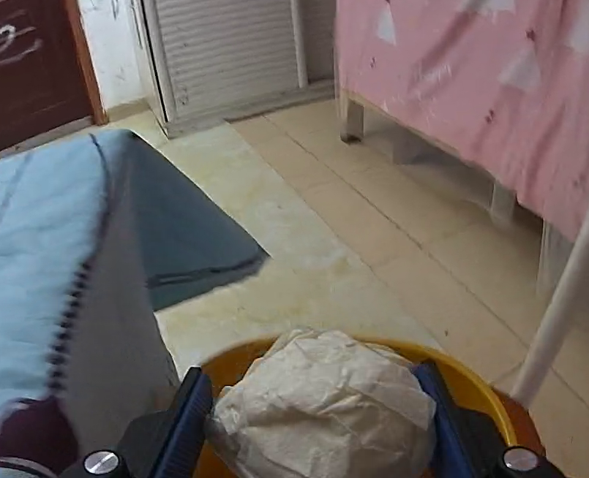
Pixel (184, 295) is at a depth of 44.7 centimeters.
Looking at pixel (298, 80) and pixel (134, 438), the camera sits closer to pixel (134, 438).
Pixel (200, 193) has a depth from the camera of 41.5 centimeters.
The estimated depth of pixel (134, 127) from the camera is 238.1 centimeters.
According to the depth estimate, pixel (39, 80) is 223.1 centimeters from the camera.
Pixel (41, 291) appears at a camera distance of 18.3 centimeters.
